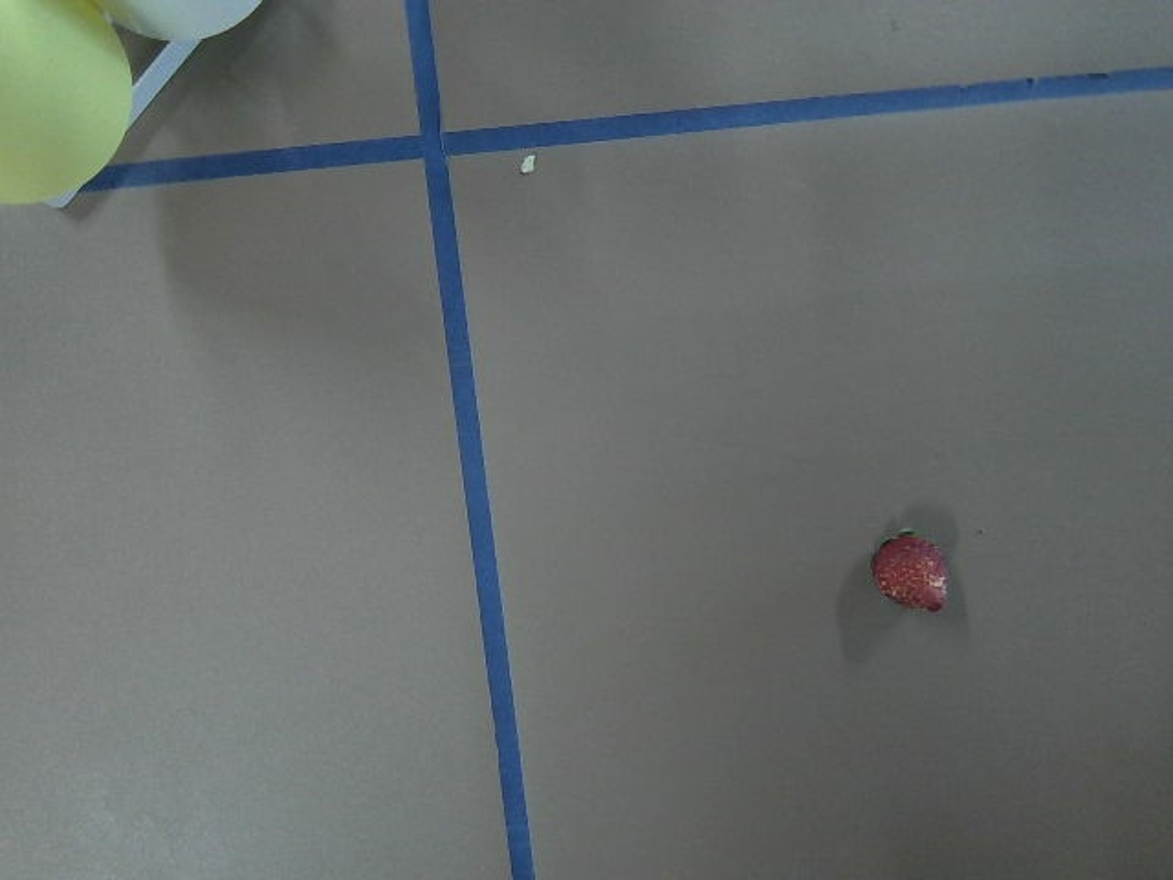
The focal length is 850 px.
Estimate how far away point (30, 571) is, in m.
0.357
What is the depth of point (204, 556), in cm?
36.2
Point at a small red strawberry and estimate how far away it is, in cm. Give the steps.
Pixel: (909, 572)
Opposite edges: (896, 602), (930, 540)
Span in the image = √((930 - 896)² + (602 - 540)²) = 71 px
True span ≈ 3.0 cm
Distance from the camera = focal length × true span / span in the image = 850 × 3.0 / 71 = 35.9 cm
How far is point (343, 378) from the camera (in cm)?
36.3
